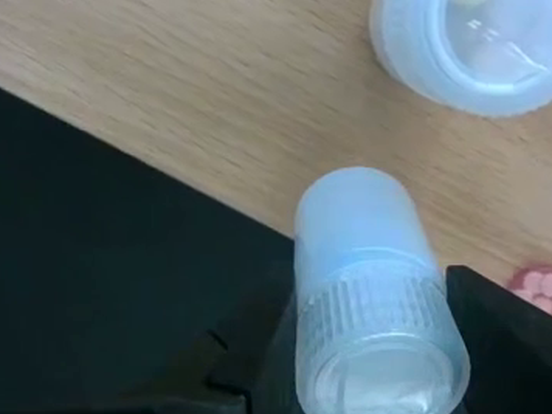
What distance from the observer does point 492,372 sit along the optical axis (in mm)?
76

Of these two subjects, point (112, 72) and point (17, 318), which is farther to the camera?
point (17, 318)

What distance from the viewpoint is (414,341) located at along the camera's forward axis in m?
0.08

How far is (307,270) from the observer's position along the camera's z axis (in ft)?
0.35

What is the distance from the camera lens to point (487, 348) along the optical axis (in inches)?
3.06

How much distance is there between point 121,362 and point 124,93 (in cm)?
12.8

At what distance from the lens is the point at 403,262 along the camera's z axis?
9.9 cm

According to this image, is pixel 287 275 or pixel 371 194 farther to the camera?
pixel 371 194

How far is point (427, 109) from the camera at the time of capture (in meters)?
0.14

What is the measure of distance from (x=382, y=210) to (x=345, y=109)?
35 millimetres

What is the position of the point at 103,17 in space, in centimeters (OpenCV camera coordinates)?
(-4.5, -5.0, 13.9)

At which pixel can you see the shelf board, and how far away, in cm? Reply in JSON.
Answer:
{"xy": [155, 104], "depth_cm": 14.4}

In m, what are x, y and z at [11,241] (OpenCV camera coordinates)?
(-0.103, 0.014, 0.212)

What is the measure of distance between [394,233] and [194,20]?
77 mm

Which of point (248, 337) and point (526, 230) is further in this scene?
point (526, 230)

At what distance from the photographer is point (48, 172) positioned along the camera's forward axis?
0.659 ft

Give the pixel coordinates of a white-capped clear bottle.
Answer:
(371, 304)

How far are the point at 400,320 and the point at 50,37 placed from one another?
0.12 meters

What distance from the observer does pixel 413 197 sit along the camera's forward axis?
145mm
